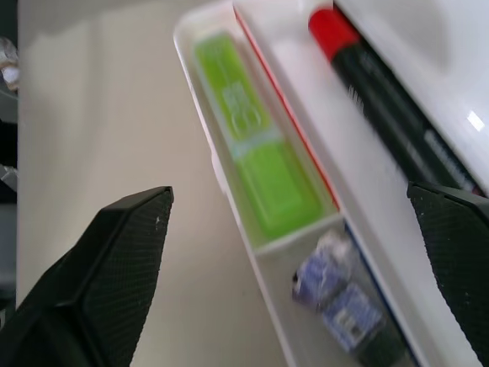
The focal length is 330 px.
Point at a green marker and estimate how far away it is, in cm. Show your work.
Location: (281, 193)
Opposite edges: (227, 145), (275, 123)
Span in the image = sqrt((275 - 227)^2 + (145 - 123)^2) = 53 px
Actual span ≈ 2.4 cm
Distance = focal length * actual span / span in the image = 330 * 2.4 / 53 = 14.9 cm
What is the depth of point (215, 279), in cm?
13.9
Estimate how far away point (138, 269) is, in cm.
7.4
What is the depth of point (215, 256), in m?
0.144
